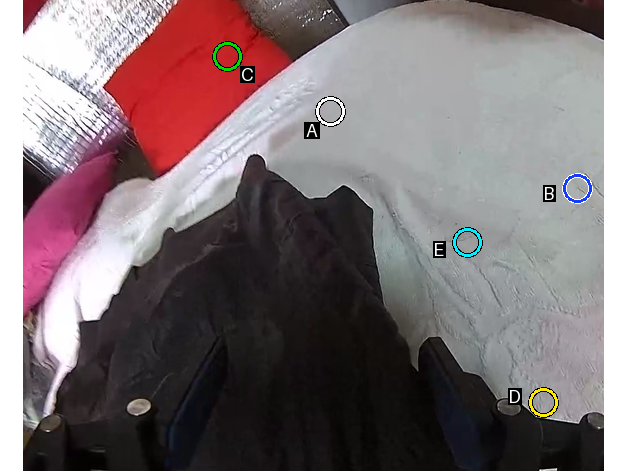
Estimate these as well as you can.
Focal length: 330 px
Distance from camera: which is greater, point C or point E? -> Point C lies farther out.
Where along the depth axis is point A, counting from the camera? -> Maybe 0.361 m.
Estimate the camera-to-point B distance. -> I'd estimate 0.158 m.
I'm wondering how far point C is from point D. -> Around 0.735 m.
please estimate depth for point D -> It's 0.116 m away.
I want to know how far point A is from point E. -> About 0.238 m, straight-line.
